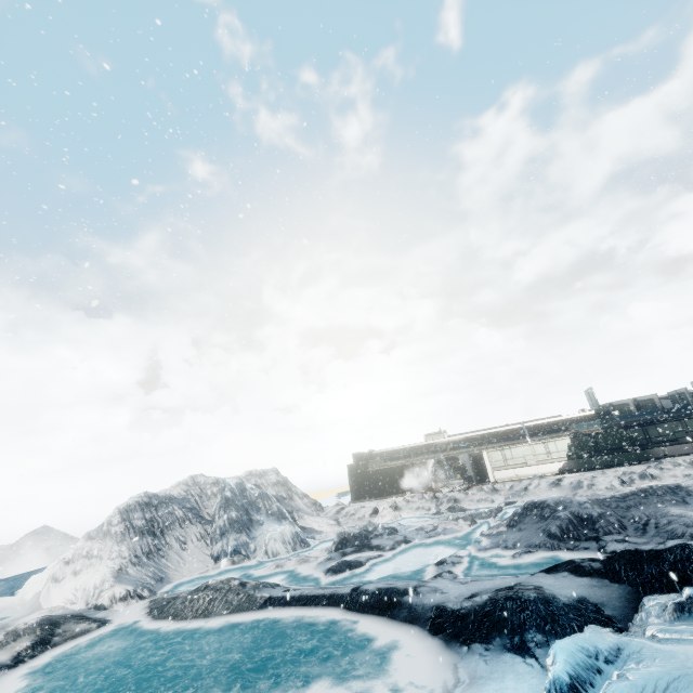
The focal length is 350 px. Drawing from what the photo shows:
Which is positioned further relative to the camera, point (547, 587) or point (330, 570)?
point (330, 570)

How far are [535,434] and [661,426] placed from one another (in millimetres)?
10915

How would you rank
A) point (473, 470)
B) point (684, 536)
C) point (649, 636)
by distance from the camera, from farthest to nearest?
point (473, 470) → point (684, 536) → point (649, 636)

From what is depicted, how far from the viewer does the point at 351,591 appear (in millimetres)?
12695

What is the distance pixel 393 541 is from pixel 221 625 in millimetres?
9804

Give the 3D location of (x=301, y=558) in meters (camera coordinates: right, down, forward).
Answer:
(-2.55, 12.03, 19.69)

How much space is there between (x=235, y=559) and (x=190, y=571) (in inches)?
106

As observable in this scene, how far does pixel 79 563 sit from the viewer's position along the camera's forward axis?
19.4m

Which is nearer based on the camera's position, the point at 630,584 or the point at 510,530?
the point at 630,584

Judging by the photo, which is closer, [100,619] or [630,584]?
[630,584]

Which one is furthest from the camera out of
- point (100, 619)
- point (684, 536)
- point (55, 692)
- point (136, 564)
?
point (136, 564)

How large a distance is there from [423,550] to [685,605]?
13.2 m

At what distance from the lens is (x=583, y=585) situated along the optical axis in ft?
31.2

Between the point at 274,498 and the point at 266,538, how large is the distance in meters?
6.58

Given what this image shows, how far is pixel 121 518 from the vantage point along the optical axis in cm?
2191

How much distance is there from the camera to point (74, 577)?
747 inches

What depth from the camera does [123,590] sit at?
17.1 meters

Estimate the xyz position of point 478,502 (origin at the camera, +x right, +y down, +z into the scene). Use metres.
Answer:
(10.26, 12.21, 27.03)

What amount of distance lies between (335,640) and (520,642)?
17.8ft

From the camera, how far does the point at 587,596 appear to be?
8.93 m

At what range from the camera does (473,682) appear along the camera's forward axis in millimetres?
7102

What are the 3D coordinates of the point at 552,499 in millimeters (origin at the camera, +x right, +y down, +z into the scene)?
(10176, 7559, 17094)

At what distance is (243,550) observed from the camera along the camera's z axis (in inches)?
890
